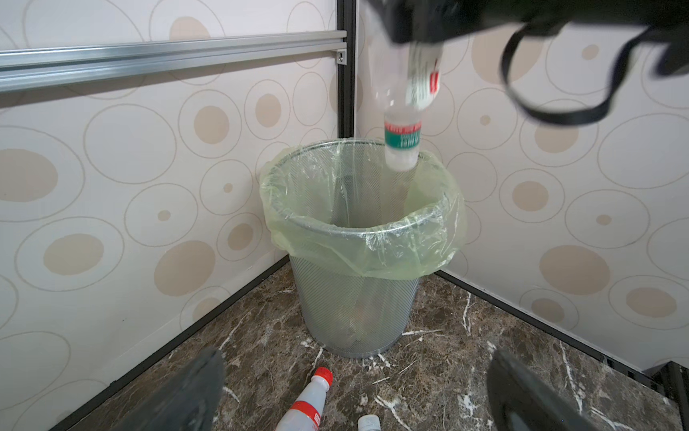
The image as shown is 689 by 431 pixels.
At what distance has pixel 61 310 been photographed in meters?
0.391

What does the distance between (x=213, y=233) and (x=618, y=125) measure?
2.262 feet

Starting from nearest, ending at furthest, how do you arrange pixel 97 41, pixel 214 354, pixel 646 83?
pixel 214 354, pixel 97 41, pixel 646 83

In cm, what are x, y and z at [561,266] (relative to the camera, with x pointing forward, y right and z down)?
(50.3, 42.2, 9.2)

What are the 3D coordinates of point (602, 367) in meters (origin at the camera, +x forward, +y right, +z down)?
(0.446, 0.445, 0.244)

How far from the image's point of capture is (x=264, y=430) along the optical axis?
39.5cm

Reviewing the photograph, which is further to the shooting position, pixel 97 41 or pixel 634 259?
pixel 634 259

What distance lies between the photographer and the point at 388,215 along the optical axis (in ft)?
1.733

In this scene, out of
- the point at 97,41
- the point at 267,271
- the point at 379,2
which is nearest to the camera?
the point at 379,2

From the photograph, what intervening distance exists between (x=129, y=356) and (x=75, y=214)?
25.7cm

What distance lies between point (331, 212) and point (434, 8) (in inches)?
15.71

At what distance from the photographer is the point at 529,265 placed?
1.785 ft

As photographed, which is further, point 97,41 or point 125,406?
point 125,406

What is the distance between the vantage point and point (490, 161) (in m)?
0.508

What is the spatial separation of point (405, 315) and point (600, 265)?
0.361 m

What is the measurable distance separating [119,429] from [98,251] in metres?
0.451

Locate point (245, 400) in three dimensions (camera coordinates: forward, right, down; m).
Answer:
(0.426, -0.153, 0.267)

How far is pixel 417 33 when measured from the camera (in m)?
0.162

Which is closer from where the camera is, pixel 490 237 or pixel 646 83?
pixel 646 83

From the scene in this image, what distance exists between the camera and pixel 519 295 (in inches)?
23.04

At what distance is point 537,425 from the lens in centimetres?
6.8

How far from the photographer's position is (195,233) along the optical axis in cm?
50.1

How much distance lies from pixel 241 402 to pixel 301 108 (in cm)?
51.4
